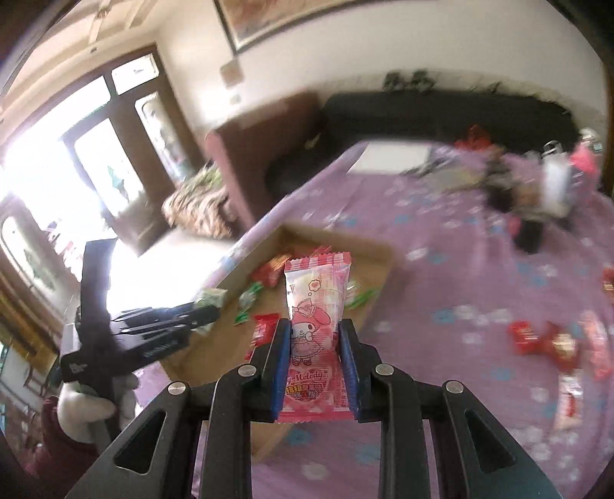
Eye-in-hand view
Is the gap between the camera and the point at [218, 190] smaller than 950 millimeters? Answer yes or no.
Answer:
no
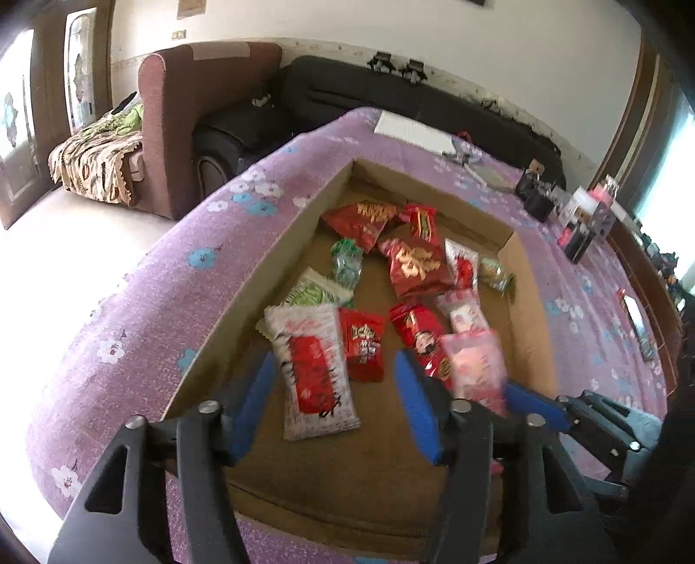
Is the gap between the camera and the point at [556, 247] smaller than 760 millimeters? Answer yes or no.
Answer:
yes
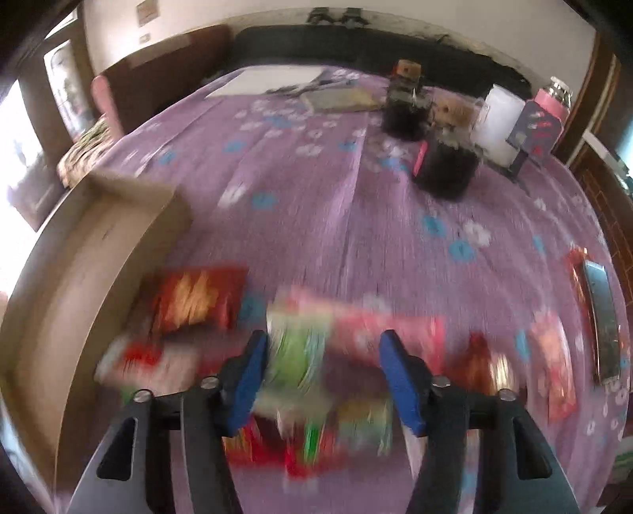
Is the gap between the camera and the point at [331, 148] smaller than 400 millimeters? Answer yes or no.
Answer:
yes
